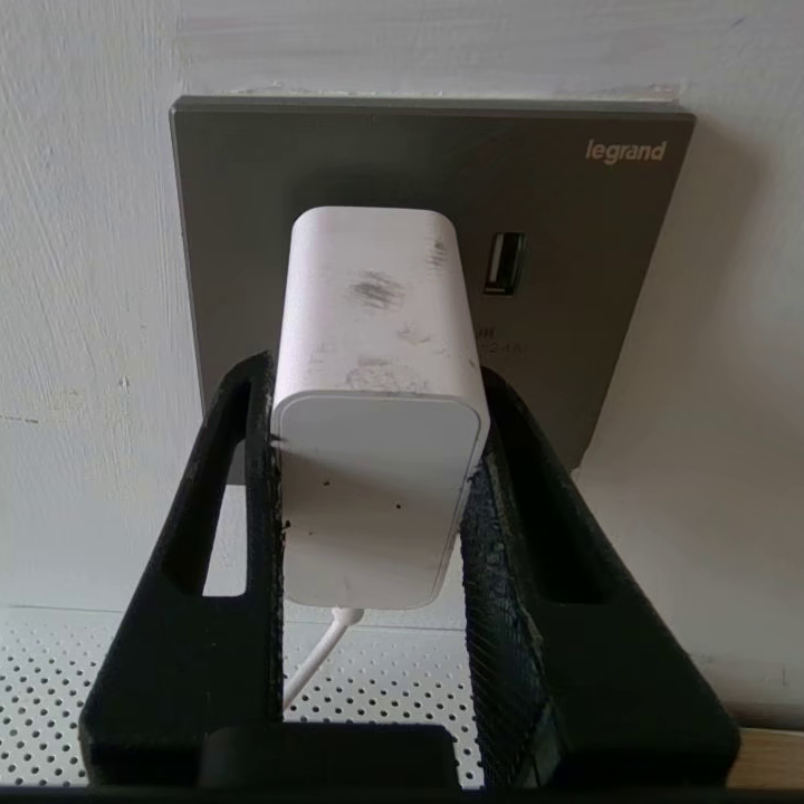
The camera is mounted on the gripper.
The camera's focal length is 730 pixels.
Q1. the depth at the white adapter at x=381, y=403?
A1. 10.0 centimeters

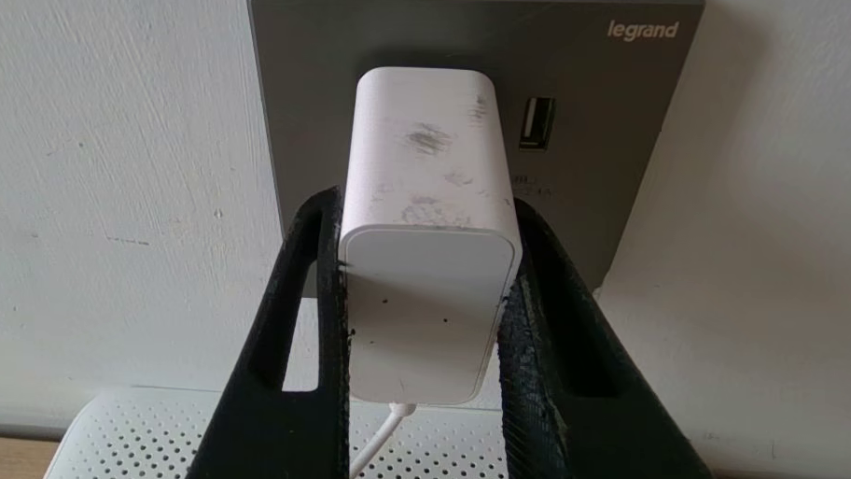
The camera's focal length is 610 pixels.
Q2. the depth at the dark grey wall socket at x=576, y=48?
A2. 12.0 centimeters

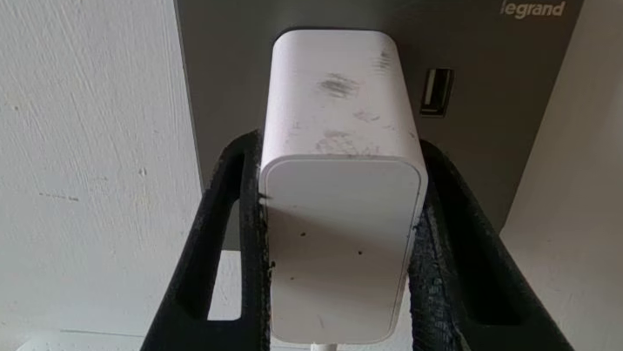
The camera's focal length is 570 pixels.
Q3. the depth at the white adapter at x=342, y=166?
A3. 9.8 centimeters

